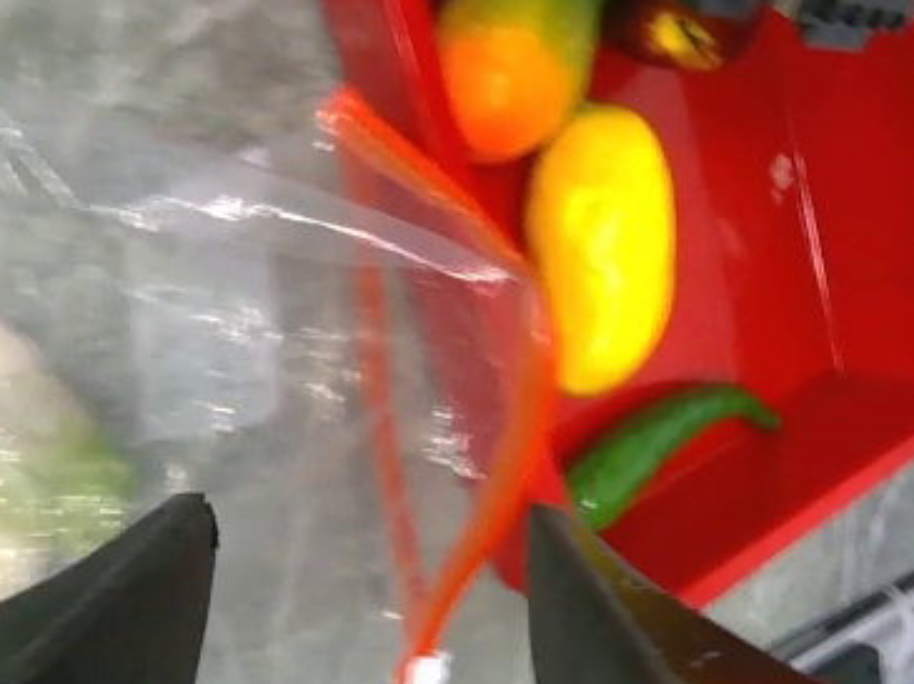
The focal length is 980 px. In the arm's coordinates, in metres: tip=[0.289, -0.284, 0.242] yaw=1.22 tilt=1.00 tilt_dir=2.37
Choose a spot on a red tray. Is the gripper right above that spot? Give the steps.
Red tray: at (825, 296)
Where the gripper would land: (42, 446)
Offset right in the image: about 0.383 m
Offset up in the image: about 0.075 m
Image right, in the arm's axes = (cos(yaw), sin(yaw)) = (cos(1.22), sin(1.22)) = (0.344, 0.939)
Image up, in the arm's axes = (-sin(yaw), cos(yaw)) = (-0.939, 0.344)
Move = offset right * image right + offset up * image up = 0.383 * (0.344, 0.939) + 0.075 * (-0.939, 0.344) = (0.061, 0.385) m
Target = tip + move = (0.289, -0.284) + (0.061, 0.385) = (0.350, 0.101) m
Distance to move = sqrt(0.061^2 + 0.385^2) = 0.390 m
Lined up (within 0.02 m)? 0.390 >= 0.02, so no
